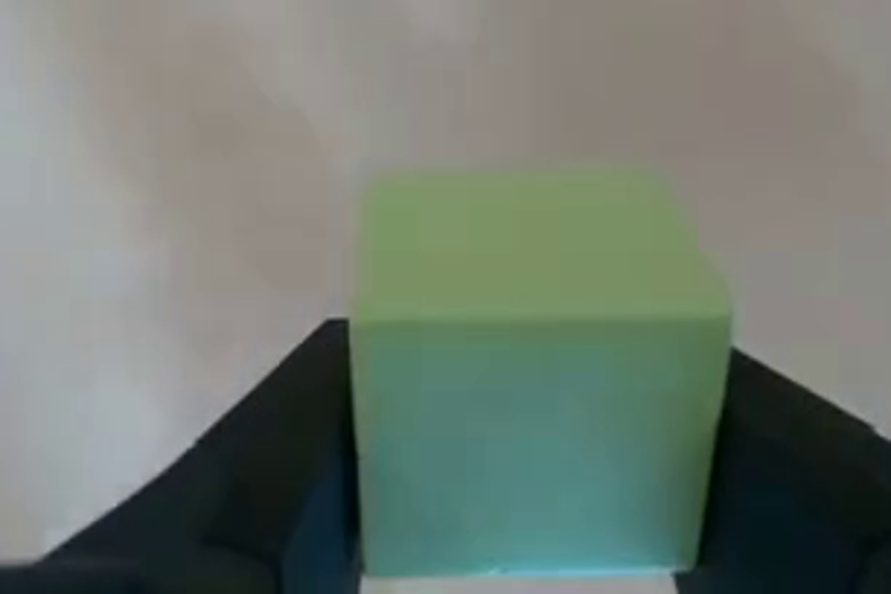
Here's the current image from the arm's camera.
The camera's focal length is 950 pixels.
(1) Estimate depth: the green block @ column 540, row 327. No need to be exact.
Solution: 8 centimetres
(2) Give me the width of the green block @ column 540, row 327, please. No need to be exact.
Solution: 3 centimetres
